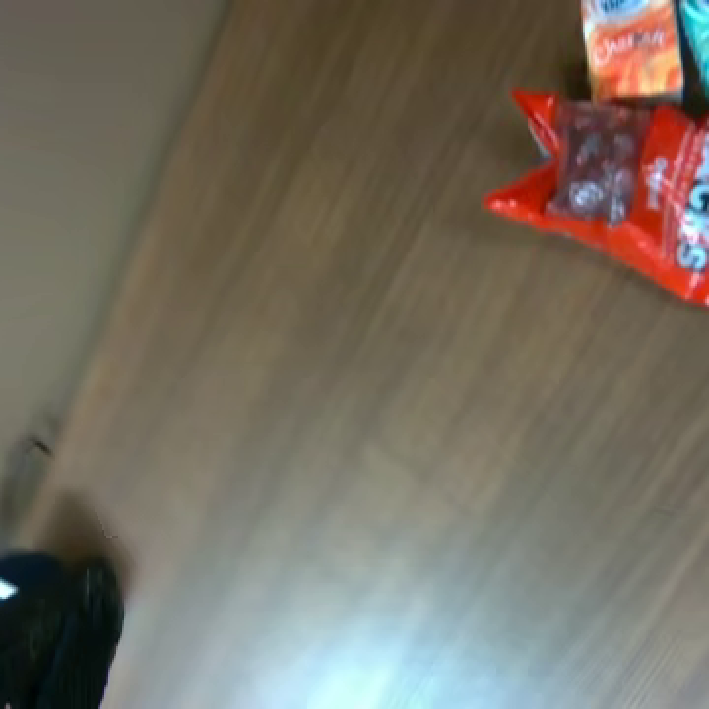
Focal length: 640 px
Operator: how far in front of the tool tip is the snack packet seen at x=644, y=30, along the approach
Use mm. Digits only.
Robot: 347
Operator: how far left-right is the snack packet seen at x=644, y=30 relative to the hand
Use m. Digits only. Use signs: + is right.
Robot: 0.126
